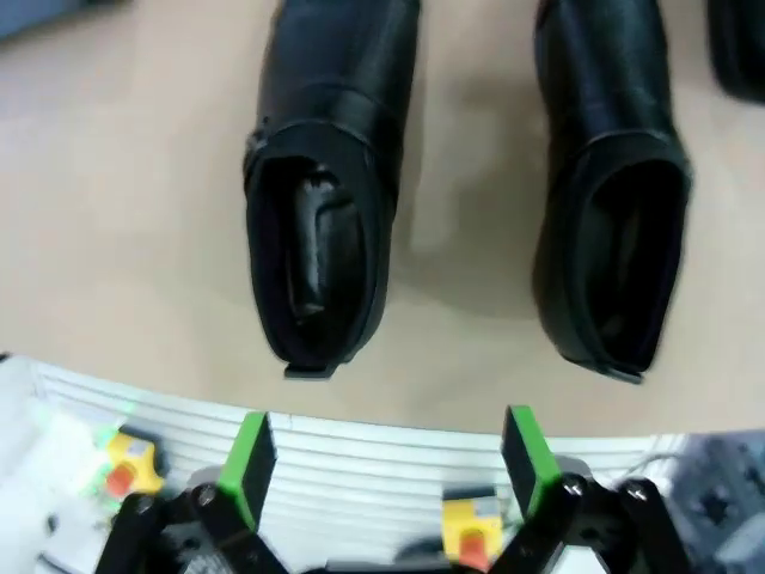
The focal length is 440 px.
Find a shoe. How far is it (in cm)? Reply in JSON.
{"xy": [325, 148], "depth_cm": 16.8}
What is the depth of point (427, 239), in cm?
27.7
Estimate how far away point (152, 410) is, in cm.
55.0
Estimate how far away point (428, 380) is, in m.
0.316
